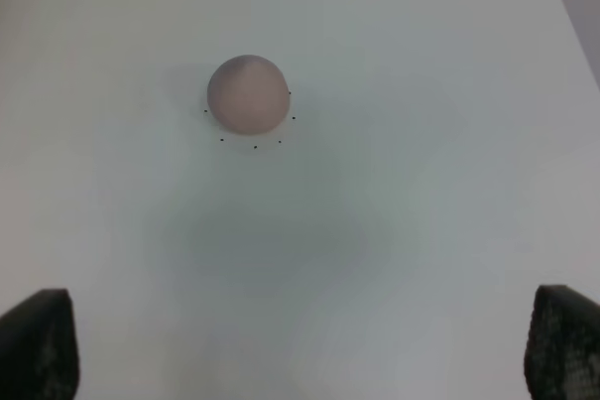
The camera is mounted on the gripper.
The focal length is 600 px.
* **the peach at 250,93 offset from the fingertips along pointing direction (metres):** 0.360
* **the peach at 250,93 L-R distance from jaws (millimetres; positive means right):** -18
